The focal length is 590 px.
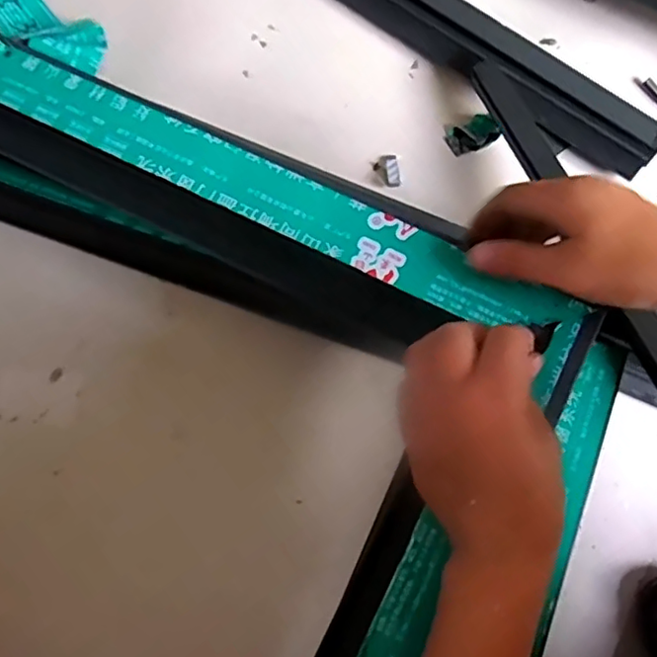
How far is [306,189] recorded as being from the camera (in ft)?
1.293

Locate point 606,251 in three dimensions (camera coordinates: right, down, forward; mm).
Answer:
(144, -40, 301)

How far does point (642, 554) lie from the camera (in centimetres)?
50.0

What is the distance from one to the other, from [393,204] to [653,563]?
388 mm

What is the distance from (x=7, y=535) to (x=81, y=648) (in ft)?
0.386

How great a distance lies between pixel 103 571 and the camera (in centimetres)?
52.3

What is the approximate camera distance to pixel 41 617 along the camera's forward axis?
1.675 ft

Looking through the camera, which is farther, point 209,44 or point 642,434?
point 209,44

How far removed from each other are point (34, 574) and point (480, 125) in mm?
597

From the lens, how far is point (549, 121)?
0.593m

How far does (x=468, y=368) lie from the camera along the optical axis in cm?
29.7

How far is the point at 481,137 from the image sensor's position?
0.599 meters

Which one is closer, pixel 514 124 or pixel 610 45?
pixel 514 124

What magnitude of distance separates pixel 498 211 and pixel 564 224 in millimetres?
46

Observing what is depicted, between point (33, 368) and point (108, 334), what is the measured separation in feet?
0.252

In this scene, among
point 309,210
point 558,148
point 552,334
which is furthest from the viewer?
point 558,148

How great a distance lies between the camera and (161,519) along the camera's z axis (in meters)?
0.536

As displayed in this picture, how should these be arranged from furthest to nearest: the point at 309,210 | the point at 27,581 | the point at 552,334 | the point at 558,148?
the point at 558,148, the point at 27,581, the point at 309,210, the point at 552,334

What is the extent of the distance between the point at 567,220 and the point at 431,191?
296 millimetres

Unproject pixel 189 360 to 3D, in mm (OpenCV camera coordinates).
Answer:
(-132, 31, 572)

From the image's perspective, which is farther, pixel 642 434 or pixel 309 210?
pixel 642 434

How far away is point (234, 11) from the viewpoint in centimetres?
67.7

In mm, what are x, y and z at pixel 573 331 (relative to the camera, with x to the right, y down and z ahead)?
(150, 2, 356)
